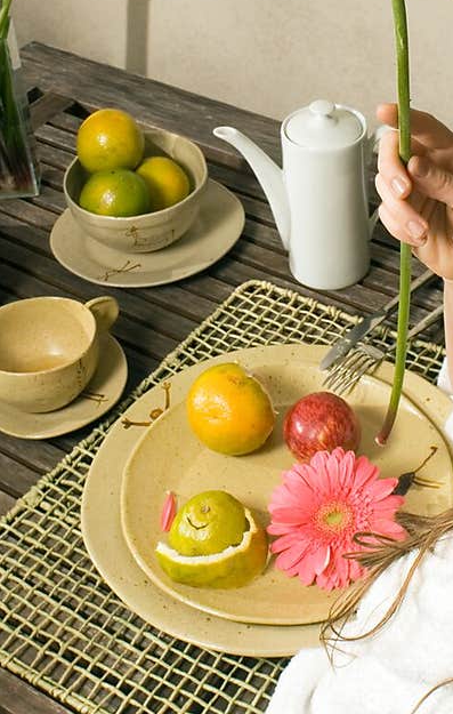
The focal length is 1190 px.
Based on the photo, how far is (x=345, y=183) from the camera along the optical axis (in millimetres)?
1275

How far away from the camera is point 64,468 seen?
1.18 metres

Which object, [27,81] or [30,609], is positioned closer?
[30,609]

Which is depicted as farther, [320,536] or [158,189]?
[158,189]

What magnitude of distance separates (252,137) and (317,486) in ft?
2.31

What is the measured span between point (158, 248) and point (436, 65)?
2.54 ft

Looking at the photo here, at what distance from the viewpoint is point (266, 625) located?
1.01 m

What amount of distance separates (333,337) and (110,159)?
1.17 feet

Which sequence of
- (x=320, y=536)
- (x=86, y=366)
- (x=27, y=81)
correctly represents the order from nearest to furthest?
(x=320, y=536)
(x=86, y=366)
(x=27, y=81)

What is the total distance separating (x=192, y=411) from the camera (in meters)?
1.15

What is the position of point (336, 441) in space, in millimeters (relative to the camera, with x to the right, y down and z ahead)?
(101, 76, 1112)

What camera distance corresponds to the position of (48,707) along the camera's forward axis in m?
0.99

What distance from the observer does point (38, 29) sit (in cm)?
247

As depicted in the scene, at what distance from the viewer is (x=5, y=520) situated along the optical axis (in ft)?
3.71

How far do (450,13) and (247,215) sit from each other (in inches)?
24.6

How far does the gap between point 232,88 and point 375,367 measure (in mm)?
1156

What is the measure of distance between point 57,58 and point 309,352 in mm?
776

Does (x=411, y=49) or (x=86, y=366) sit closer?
(x=86, y=366)

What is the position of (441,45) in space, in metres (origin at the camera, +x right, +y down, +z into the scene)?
(0.35, -0.51, 1.91)

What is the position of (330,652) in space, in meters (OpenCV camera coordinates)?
(0.07, 0.20, 0.87)

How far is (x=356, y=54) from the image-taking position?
6.63ft

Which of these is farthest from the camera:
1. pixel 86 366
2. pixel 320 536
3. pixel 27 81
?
pixel 27 81

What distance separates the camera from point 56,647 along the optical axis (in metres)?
1.03
